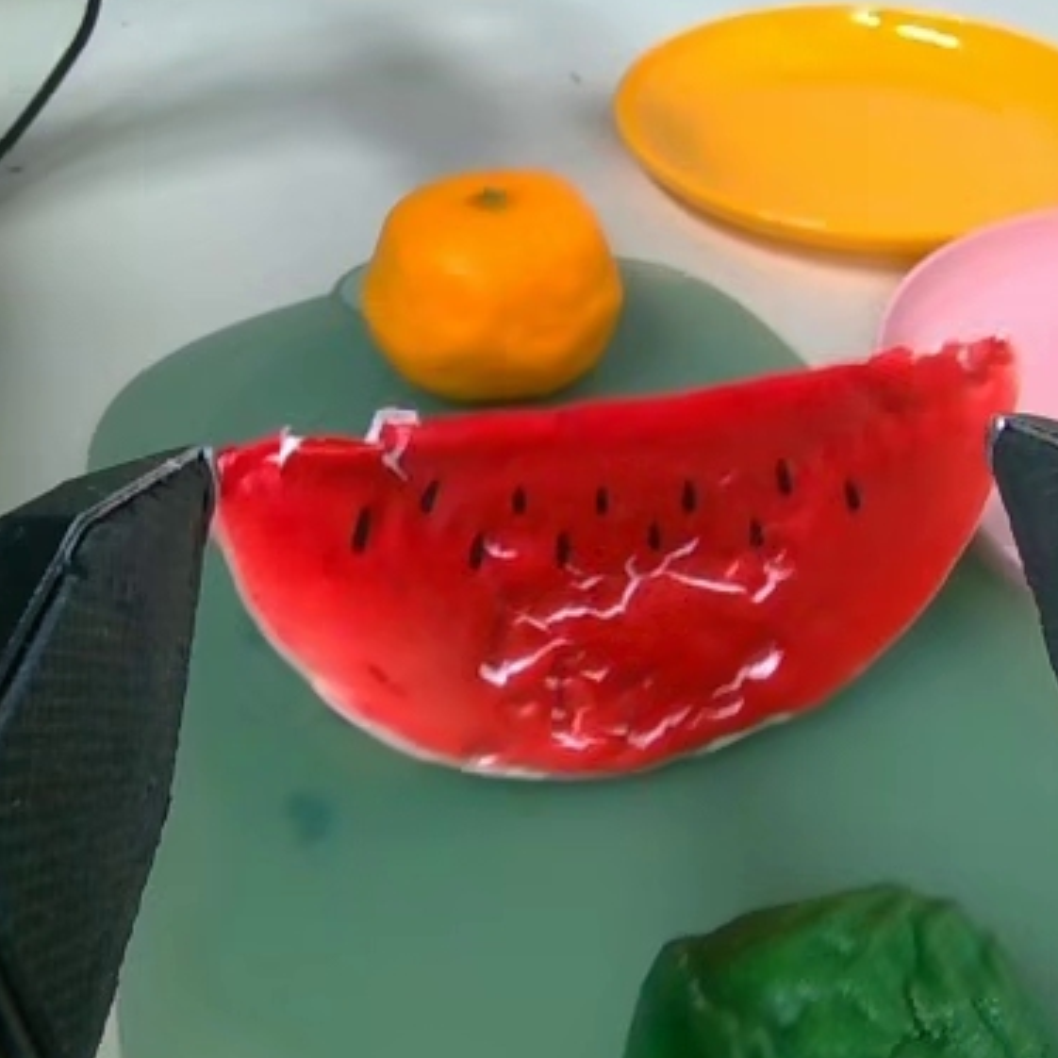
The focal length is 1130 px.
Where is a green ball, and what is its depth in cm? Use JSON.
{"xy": [850, 1000], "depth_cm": 15.1}
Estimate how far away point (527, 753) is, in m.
0.22
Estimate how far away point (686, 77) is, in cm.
48.6
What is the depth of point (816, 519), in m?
0.21
